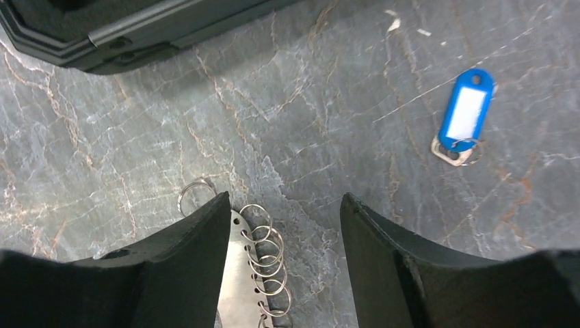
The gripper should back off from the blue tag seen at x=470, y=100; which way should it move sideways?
left
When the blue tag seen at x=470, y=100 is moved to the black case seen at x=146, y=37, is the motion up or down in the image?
up
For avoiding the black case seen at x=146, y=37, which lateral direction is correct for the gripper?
right
